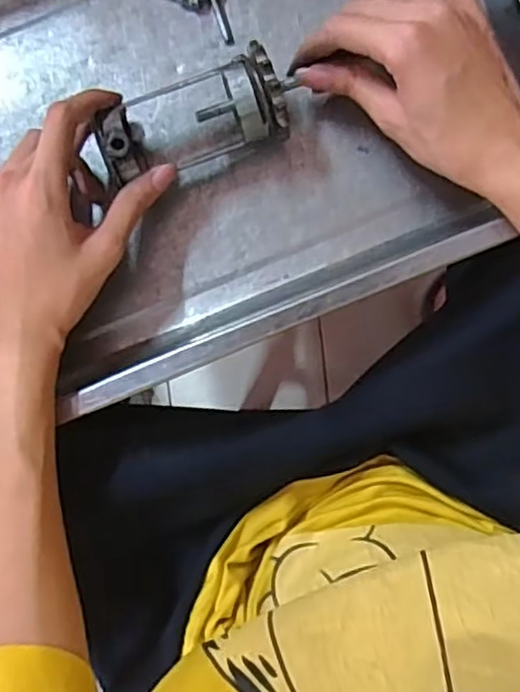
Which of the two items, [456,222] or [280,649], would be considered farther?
[456,222]

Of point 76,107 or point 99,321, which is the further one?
point 99,321

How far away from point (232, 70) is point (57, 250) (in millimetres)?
142

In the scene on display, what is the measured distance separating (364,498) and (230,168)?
0.24 meters

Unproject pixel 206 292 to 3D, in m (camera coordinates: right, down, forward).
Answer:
(-0.034, -0.035, 0.429)

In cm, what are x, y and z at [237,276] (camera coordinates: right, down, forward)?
(-1.5, -4.5, 43.0)

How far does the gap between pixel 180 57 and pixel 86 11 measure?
70mm

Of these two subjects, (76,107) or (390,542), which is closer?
(76,107)

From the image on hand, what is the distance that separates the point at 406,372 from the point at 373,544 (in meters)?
0.11

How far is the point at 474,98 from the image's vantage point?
1.127 ft

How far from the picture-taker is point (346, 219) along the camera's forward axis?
0.42 m

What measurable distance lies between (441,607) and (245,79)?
0.31 metres

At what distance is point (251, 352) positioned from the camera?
33.39 inches

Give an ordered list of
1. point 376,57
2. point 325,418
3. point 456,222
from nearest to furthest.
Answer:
point 376,57, point 456,222, point 325,418

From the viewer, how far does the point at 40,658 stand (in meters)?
0.33

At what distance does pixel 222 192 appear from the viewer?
428 mm

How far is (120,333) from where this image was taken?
431mm

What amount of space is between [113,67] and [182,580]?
0.34 m

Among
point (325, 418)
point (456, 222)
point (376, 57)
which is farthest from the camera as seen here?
point (325, 418)

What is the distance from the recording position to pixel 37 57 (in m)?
0.43

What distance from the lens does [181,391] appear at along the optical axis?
84.3 centimetres

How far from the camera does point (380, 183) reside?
42.4cm

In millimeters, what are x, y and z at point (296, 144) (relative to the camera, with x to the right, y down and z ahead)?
(24, -129, 426)
